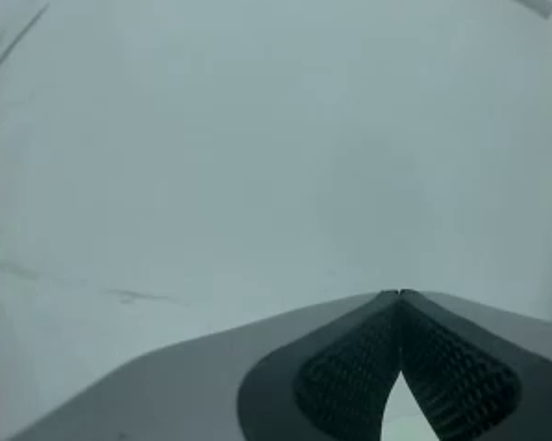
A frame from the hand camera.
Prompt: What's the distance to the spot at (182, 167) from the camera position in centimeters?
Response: 57.1 centimetres.

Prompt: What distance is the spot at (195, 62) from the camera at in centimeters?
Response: 57.2 centimetres.

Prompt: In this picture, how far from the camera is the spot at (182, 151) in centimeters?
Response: 57.1 centimetres.

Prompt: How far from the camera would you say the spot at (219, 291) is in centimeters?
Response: 57.0 centimetres.

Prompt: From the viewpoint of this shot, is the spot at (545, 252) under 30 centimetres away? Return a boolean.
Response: False

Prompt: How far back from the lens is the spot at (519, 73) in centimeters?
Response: 59.6 centimetres.

